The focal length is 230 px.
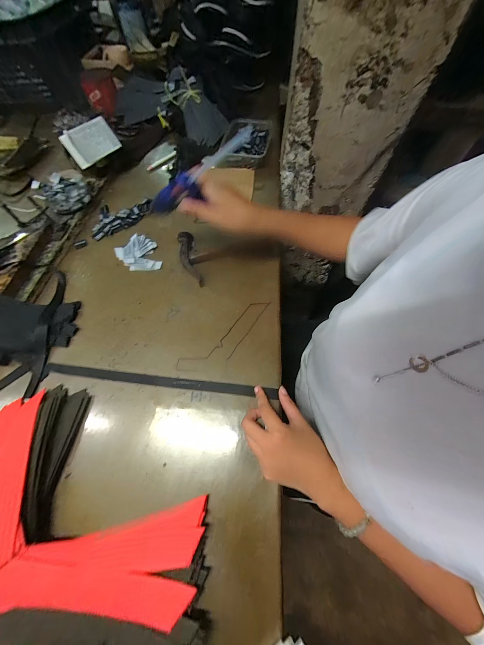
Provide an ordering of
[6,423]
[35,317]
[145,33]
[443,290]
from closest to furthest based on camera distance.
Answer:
[443,290] < [6,423] < [35,317] < [145,33]

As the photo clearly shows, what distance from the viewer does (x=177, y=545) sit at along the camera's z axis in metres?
0.260

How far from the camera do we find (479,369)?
0.500 feet

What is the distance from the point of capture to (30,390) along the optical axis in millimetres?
356

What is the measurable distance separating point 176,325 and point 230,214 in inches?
8.07

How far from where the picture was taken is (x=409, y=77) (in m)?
0.351

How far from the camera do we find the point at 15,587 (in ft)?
0.751

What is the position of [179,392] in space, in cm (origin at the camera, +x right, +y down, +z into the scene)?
(-9.7, 10.9, 35.3)

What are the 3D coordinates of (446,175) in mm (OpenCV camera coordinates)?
(210, -151, 234)

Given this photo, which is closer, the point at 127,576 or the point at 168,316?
the point at 127,576

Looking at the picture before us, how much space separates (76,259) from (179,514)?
0.489 meters

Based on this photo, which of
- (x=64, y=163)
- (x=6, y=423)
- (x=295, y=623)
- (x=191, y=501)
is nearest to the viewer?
(x=191, y=501)

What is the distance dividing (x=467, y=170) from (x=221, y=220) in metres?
0.280

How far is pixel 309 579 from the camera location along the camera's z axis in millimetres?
790

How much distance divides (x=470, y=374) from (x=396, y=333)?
2.40 inches

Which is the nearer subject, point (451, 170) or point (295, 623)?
point (451, 170)

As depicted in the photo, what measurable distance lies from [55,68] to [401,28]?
0.903 metres

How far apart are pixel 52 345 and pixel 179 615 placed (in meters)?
0.397

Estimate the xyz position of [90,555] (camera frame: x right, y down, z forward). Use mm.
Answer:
(-169, 260, 255)

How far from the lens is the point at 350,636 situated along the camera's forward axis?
72.5cm

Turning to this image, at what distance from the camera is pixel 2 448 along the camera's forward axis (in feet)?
0.999

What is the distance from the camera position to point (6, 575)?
0.754 feet

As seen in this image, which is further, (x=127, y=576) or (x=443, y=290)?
(x=127, y=576)
